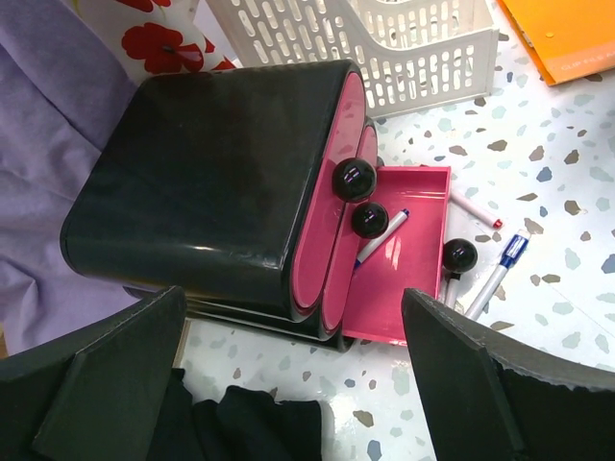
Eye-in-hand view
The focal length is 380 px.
Q: how far are the fingertips from the black cloth near (244, 427) (millimetres)? Just the number. 196
How far is the pink organizer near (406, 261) from where the fingertips are (millimetres)? Just the number. 233
What's the forward offset of the blue-capped marker near (517, 245) from the fingertips along the tool axis (millimetres)? Just the number. 135
Check whether the blue-capped marker near (517, 245) lies right of the TCP. Yes.
